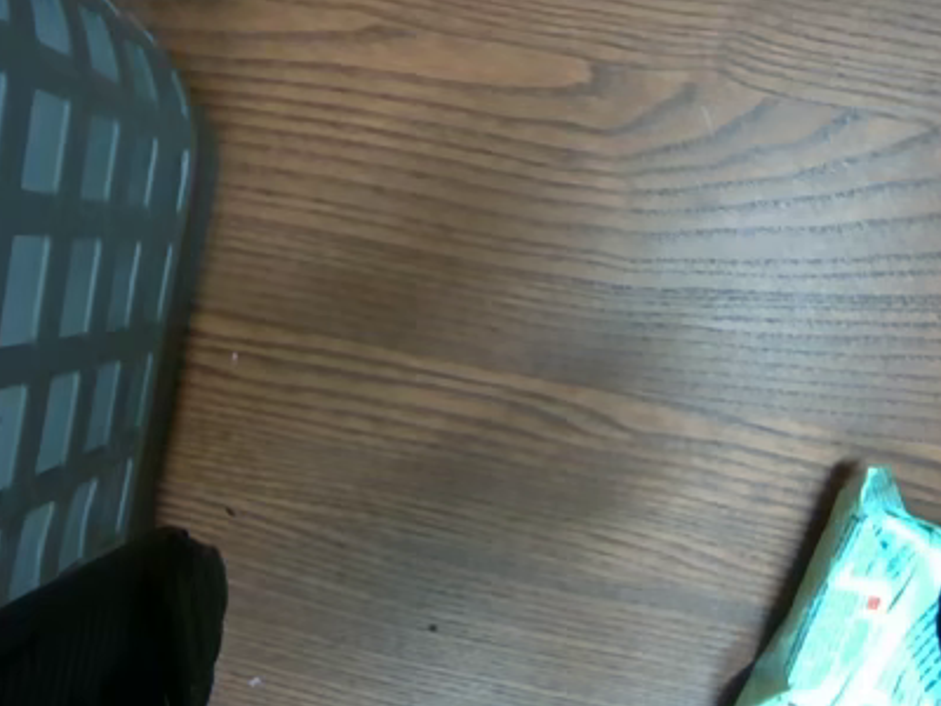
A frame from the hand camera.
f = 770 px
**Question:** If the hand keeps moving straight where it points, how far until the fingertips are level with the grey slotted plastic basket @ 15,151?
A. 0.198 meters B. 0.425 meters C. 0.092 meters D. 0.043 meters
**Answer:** C

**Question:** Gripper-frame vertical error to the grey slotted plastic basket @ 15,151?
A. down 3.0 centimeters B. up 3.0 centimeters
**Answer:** B

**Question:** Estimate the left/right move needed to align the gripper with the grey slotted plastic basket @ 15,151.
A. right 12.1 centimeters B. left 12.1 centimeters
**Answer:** B

